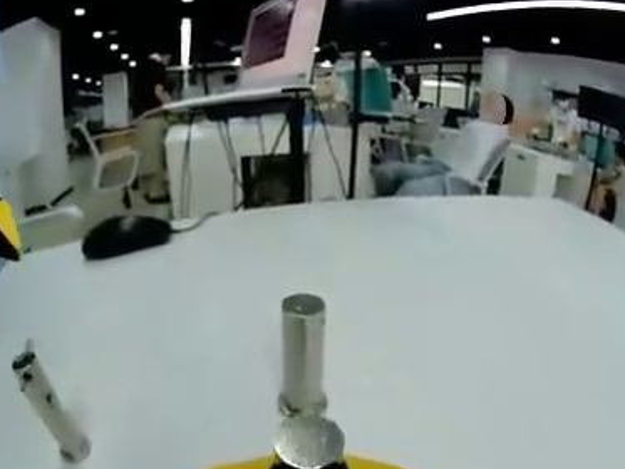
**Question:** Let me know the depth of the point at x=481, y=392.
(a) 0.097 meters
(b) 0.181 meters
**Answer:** (b)

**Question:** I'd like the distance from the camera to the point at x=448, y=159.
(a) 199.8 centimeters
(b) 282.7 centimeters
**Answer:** (a)

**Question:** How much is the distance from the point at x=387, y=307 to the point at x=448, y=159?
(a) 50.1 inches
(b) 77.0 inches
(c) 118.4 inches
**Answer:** (b)

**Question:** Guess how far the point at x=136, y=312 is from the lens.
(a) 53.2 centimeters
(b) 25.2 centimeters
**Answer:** (b)

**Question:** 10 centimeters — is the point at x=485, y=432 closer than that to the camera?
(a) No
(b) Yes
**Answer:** (a)

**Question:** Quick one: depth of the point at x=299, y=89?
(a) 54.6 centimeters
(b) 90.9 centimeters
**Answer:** (a)

